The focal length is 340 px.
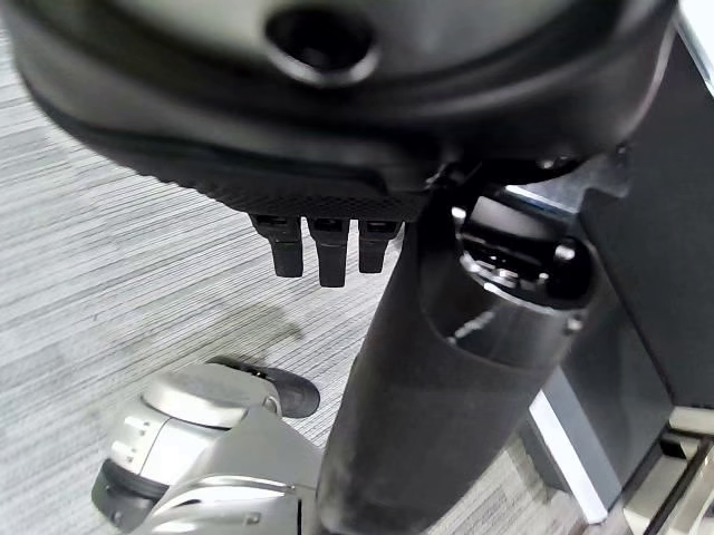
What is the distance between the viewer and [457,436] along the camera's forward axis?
7.3 centimetres

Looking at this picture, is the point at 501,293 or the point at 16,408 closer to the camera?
the point at 501,293

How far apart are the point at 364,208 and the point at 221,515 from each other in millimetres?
134

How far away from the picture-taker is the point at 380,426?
8.0 centimetres

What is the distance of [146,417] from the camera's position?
0.241 meters

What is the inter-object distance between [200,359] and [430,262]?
601 millimetres

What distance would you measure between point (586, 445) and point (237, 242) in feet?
2.431

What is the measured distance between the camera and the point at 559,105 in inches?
1.92

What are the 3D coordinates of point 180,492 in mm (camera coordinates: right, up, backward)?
(-84, -93, -148)

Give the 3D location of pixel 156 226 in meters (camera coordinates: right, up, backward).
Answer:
(-0.367, 0.090, -0.575)

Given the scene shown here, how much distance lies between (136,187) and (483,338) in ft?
2.234

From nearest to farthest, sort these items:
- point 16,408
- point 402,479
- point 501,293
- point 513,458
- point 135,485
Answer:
1. point 501,293
2. point 402,479
3. point 135,485
4. point 16,408
5. point 513,458

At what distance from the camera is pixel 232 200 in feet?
0.255

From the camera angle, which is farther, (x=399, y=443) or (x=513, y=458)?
(x=513, y=458)

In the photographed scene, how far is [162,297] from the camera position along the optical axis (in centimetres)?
56.3

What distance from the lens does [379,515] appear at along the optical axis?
90 millimetres

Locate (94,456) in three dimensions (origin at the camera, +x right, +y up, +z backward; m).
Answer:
(-0.413, -0.262, -0.499)

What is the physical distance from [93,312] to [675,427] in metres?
1.175

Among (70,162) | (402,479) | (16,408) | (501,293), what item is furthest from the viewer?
(70,162)

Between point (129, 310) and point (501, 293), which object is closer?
point (501, 293)

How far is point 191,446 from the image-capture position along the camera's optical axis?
23.4 cm

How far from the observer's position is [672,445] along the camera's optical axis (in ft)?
2.544

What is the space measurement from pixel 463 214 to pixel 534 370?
0.107ft
